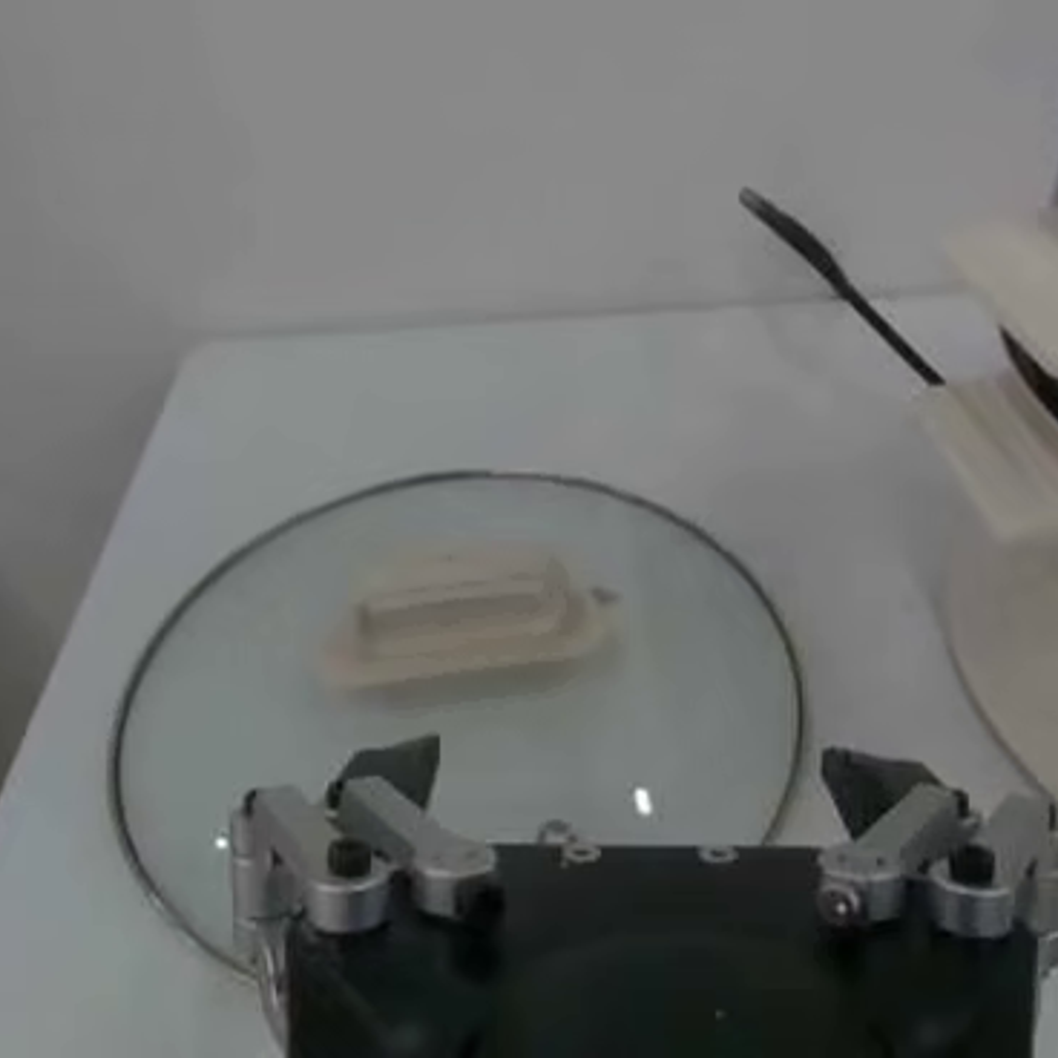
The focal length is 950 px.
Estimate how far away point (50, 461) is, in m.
0.652
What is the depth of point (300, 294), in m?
0.604
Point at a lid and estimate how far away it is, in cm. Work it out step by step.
Location: (504, 610)
Opposite edges: (110, 772), (775, 614)
Span in pixels = sqrt((775 - 110)**2 + (772 - 614)**2) = 684 px
Actual span ~ 27.8 cm
Depth = focal length * actual span / span in pixels = 950 * 27.8 / 684 = 38.6 cm
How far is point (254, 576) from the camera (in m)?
0.442
